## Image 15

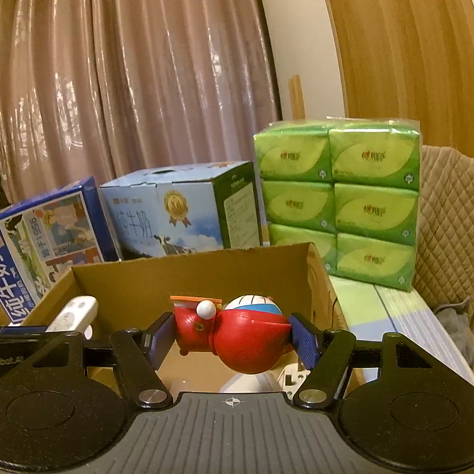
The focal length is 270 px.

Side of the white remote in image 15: left.
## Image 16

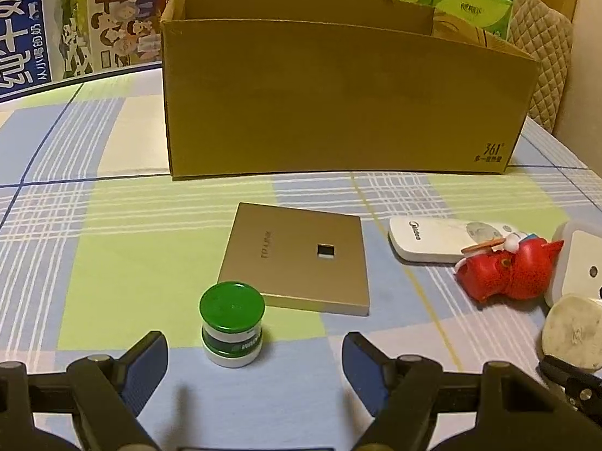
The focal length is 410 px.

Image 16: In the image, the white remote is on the right.
